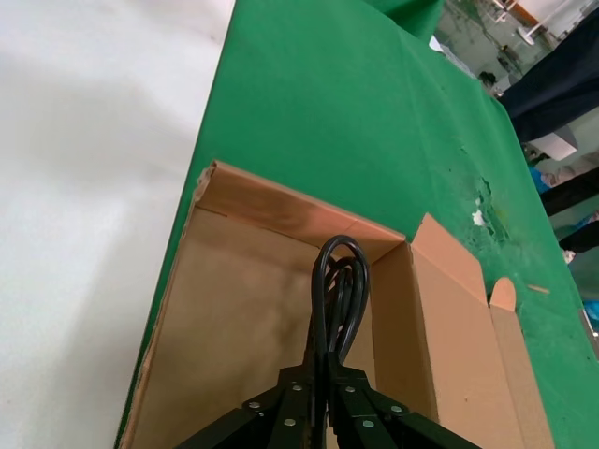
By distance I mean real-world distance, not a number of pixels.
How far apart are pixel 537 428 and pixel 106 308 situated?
0.414 meters

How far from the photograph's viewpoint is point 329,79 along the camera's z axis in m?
0.481

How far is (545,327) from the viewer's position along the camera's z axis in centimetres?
46.3

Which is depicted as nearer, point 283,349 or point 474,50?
point 283,349

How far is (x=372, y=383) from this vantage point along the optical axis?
293mm

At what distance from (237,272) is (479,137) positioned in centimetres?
55.3

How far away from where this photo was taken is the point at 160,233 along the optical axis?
0.258 m

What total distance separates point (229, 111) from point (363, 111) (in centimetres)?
20.7

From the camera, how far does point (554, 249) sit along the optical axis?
58.4cm

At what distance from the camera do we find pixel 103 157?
262 millimetres

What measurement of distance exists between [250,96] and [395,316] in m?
0.259

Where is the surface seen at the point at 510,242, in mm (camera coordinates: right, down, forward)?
(301, 23, 524)

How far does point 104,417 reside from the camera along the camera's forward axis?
19.1 centimetres

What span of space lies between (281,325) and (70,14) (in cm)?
31.1

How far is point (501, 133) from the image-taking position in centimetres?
70.8

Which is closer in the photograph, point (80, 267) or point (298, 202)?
point (80, 267)

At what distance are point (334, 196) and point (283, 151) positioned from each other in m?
0.070

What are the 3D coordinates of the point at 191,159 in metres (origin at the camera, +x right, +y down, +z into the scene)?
(-0.091, -0.056, 0.303)

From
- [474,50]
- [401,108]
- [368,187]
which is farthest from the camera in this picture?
[474,50]

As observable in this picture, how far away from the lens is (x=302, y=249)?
32.1 cm

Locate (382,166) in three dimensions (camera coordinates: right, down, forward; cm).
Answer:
(9.9, -7.4, 45.1)

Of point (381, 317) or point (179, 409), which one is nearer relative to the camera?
point (179, 409)

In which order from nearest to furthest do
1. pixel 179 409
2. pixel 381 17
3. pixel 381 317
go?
pixel 179 409
pixel 381 317
pixel 381 17
